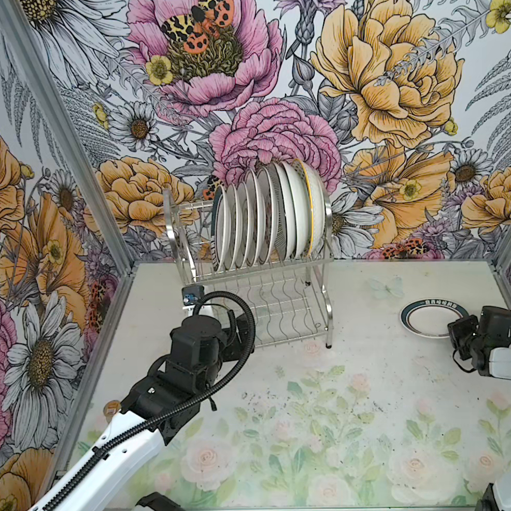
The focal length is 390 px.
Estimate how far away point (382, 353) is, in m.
1.040
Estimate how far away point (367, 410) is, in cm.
93.1
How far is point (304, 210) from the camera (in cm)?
75.2
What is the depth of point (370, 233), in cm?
120.3
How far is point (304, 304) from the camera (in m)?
1.072
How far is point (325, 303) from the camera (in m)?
0.953
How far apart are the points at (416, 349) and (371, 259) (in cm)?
36.7
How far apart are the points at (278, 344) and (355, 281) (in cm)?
36.5
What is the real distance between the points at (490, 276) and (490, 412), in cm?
46.4
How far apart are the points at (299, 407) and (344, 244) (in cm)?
54.4
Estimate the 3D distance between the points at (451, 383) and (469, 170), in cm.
55.6
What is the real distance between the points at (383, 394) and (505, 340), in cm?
30.0
